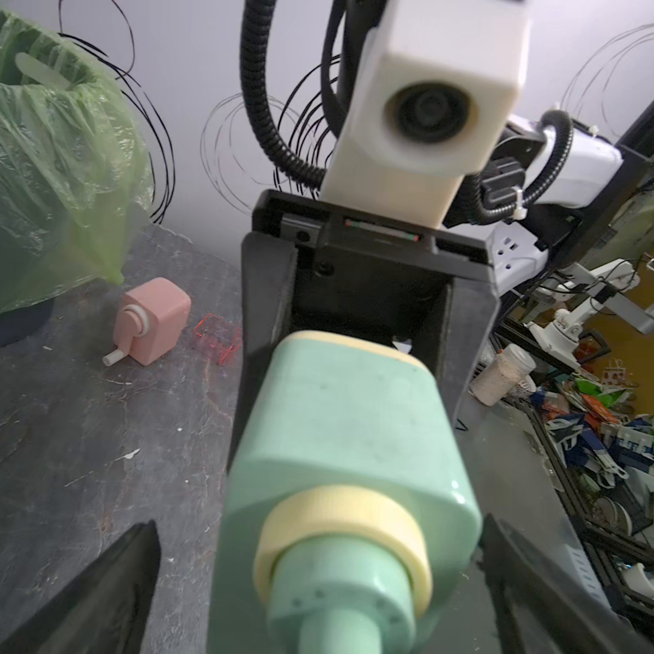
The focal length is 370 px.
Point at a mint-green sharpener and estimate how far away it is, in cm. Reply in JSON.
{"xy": [347, 423], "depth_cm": 8.4}
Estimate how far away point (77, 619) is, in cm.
6.4
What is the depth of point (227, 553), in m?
0.079
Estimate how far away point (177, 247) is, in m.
0.656
